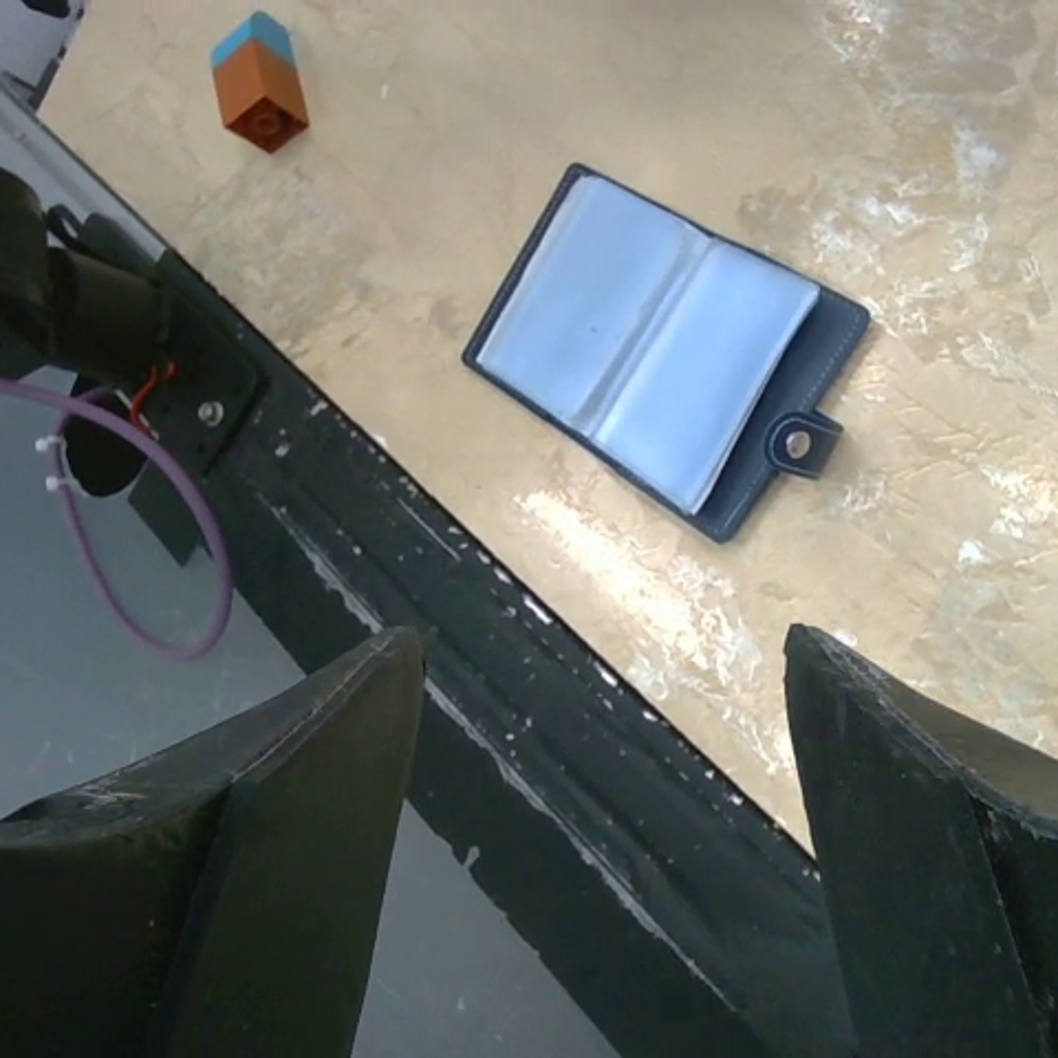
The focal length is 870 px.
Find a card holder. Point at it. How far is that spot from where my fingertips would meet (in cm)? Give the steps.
Where the fingertips would meet: pixel (597, 647), depth ≈ 14.9 cm
Card holder: pixel (649, 336), depth ≈ 35.0 cm
Ahead = object depth − fingertip depth = 35.0 − 14.9 = 20.1 cm
Right of the fingertips ≈ 1.9 cm
Down from the fingertips ≈ -10.1 cm
Distance = √(ahead² + right² + down²) = √(20.1² + 1.9² + (-10.1)²) = 22.6 cm
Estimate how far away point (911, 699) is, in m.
0.107
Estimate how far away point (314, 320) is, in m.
0.455
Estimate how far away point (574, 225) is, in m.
0.375
